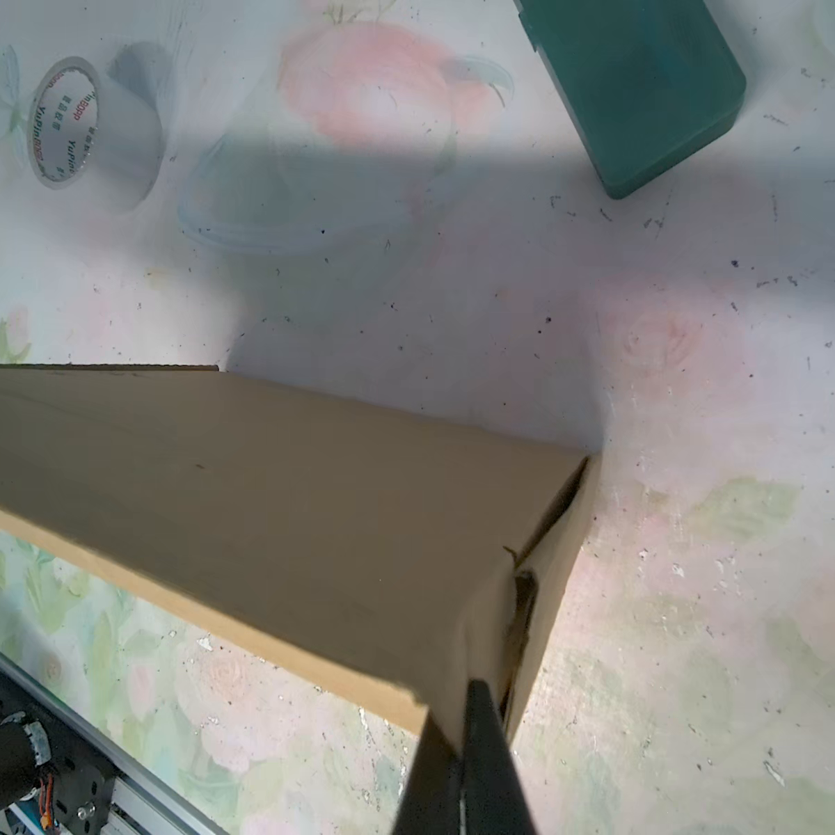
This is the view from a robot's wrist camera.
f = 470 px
<question>If this photo were printed as a transparency, would the tape roll appear on the left or right when viewed face-up?
(A) left
(B) right</question>
<answer>A</answer>
<question>To push the tape roll off the nearer of the photo's left and right edges, which side of it do I poke, right or left?
(A) right
(B) left</question>
<answer>A</answer>
<question>If the photo were flipped vertically, which side would the dark green block @ (650, 82) be on, left or right?
(A) left
(B) right</question>
<answer>B</answer>
<question>If this were one lens of a stereo pair, which would show the smaller disparity between left and right images: the dark green block @ (650, 82) or the tape roll?
(A) the tape roll
(B) the dark green block</question>
<answer>A</answer>
